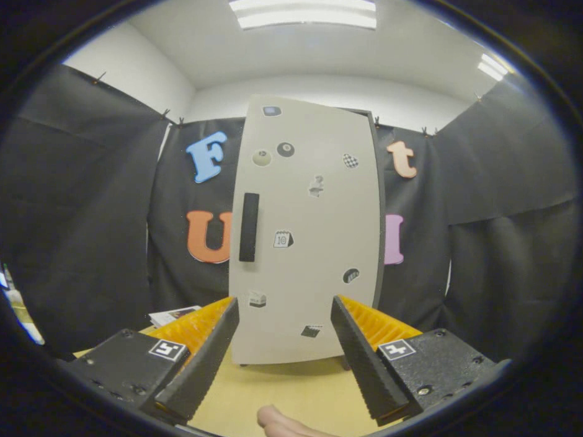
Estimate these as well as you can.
**Question:** The point at (175, 140) and the point at (444, 174): which is further from the camera?
**Answer:** point at (175, 140)

**Question:** What's the distance from my viewpoint to the point at (394, 231) in millimetres? Just the number.
**Answer:** 944

**Question:** Tell me the distance between the point at (394, 231) and the point at (443, 199). Measure in millimetres. Just the number.
**Answer:** 419

**Question:** So how far away from us is the point at (443, 199) in this picture in millimetres? Just the number.
**Answer:** 939

**Question:** I want to know how far the point at (188, 172) is from the camera. Measure in millimetres. Just the number.
**Answer:** 1073

**Question:** What is the depth value of the point at (123, 197) in millimetres? Just the number.
**Answer:** 800

**Question:** So how far is the point at (188, 172) from the point at (444, 174) in millimetres? Just the number.
**Answer:** 1530

